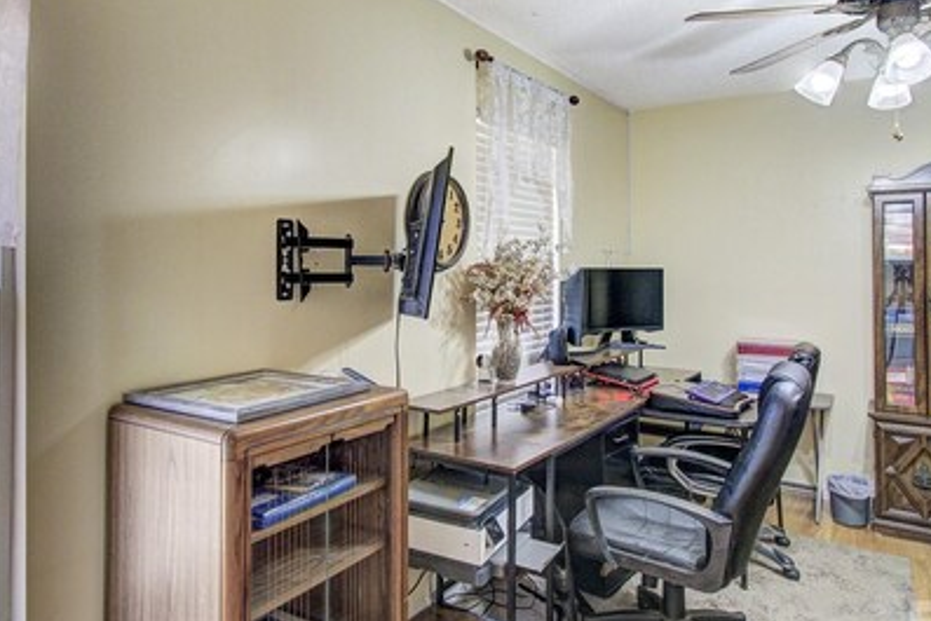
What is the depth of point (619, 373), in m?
3.574
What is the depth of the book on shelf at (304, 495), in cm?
162.9
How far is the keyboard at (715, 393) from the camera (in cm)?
342.4
